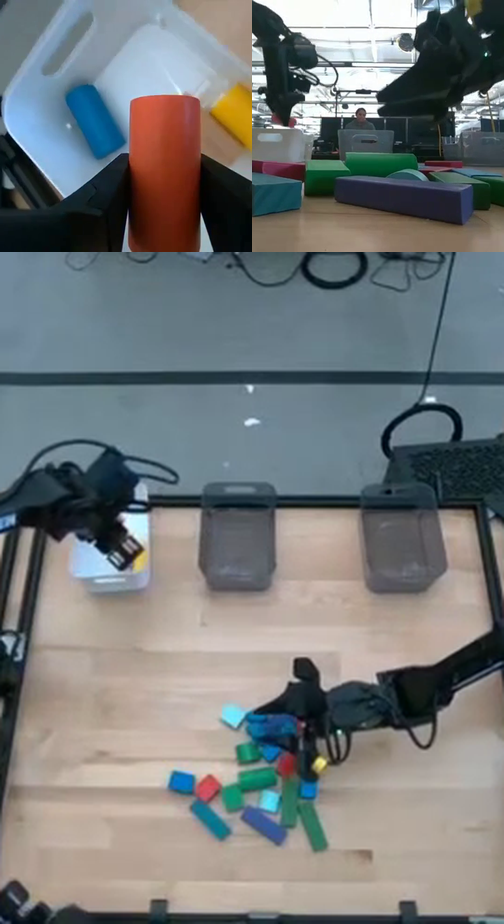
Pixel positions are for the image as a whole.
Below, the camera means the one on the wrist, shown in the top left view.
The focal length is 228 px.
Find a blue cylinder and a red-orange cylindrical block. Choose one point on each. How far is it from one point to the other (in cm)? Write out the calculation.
Blue cylinder: pixel (95, 120), depth ≈ 19.7 cm
Red-orange cylindrical block: pixel (164, 168), depth ≈ 8.0 cm
Difference across the image ≈ 5.2 cm
Depth difference = 19.7 - 8.0 = 11.7 cm
Total distance = √(difference across the image² + depth difference²) = √(5.2² + 11.7²) = 12.8 cm
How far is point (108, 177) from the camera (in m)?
0.08
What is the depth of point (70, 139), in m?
0.21
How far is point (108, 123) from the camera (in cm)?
20.0
